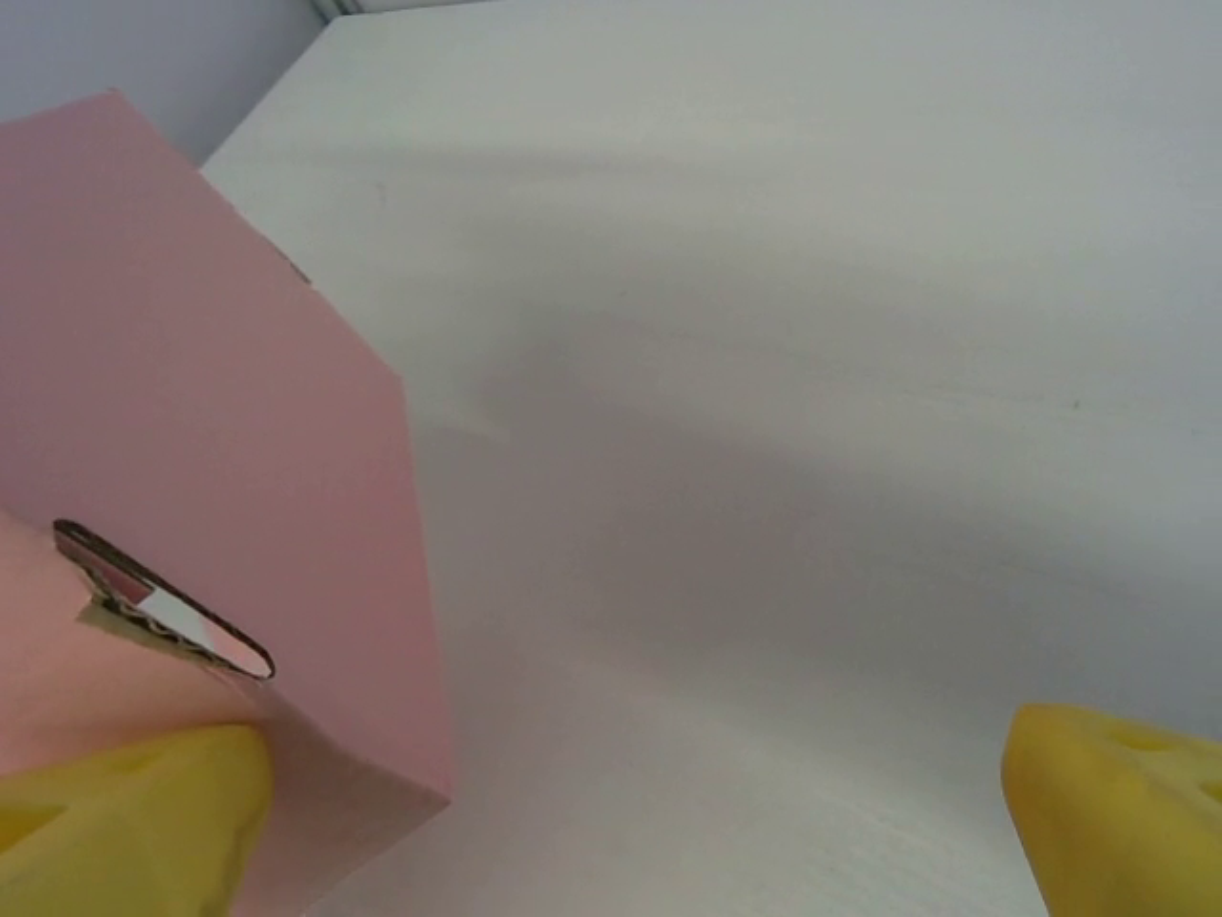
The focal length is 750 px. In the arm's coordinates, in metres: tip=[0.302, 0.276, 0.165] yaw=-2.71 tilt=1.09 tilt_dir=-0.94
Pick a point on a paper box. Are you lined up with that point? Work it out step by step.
Paper box: at (210, 421)
Going straight down, the gripper lands at: (813, 860)
Error right in the image ≈ -0.065 m
Error up in the image ≈ 0.052 m
Image right, in the arm's axes = (cos(yaw), sin(yaw)) = (cos(-2.71), sin(-2.71)) = (-0.908, -0.418)
Image up, in the arm's axes = (-sin(yaw), cos(yaw)) = (0.418, -0.908)
Move = error right × image right + error up × image up = -0.065 × (-0.908, -0.418) + 0.052 × (0.418, -0.908) = (0.081, -0.020) m
New position = tip + move = (0.302, 0.276) + (0.081, -0.020) = (0.383, 0.256) m
Distance to move = √(0.081² + (-0.020)²) = 0.083 m
Lined up (within 0.02 m)? 0.083 ≥ 0.02, so no
